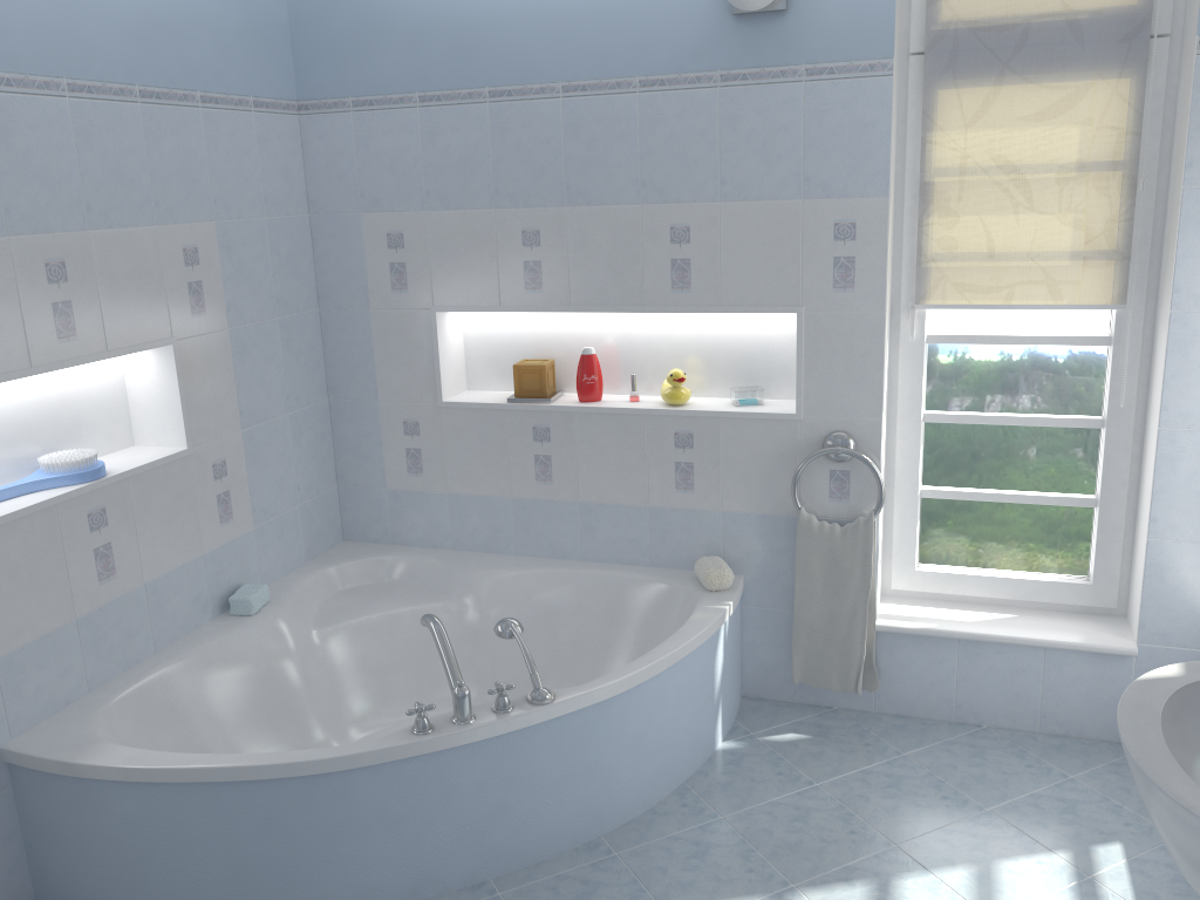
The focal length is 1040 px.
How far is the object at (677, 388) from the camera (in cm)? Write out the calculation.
Edges: (675, 368), (676, 405)
Physical size ≈ 12.5 cm
Size in pixels = √((676 - 675)² + (405 - 368)²) = 37 px
Depth = focal length × physical size / size in pixels = 1040 × 12.5 / 37 = 351.4 cm
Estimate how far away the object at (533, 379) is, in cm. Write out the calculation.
Edges: (513, 392), (560, 392)
Physical size ≈ 16.2 cm
Size in pixels = 560 - 513 = 47 px
Depth = focal length × physical size / size in pixels = 1040 × 16.2 / 47 = 358.5 cm
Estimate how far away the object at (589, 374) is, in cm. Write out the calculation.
Edges: (589, 346), (589, 402)
Physical size ≈ 19.0 cm
Size in pixels = 402 - 346 = 56 px
Depth = focal length × physical size / size in pixels = 1040 × 19.0 / 56 = 352.9 cm
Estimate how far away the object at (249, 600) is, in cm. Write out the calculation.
Edges: (228, 599), (269, 599)
Physical size ≈ 13.2 cm
Size in pixels = 269 - 228 = 41 px
Depth = focal length × physical size / size in pixels = 1040 × 13.2 / 41 = 334.8 cm
